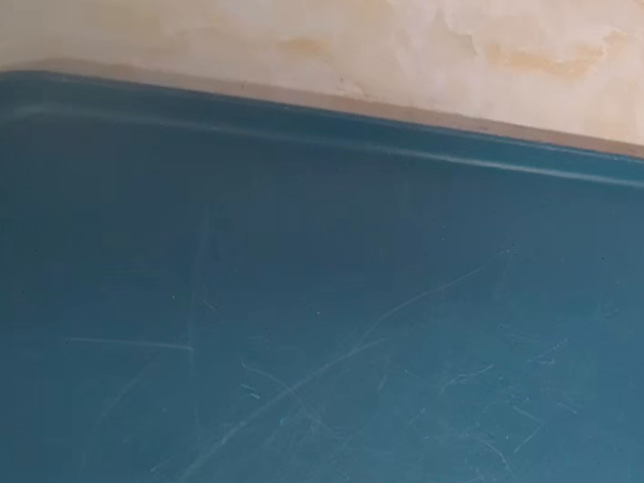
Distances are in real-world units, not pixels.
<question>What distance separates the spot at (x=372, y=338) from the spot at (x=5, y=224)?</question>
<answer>~4.7 inches</answer>
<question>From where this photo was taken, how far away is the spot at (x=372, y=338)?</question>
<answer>~9.4 inches</answer>
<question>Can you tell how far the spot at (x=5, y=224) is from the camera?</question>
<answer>~9.6 inches</answer>
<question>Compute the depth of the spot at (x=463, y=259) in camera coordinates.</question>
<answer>~9.6 inches</answer>
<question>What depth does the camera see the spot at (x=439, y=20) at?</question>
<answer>~10.8 inches</answer>
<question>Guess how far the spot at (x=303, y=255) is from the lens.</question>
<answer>~9.6 inches</answer>
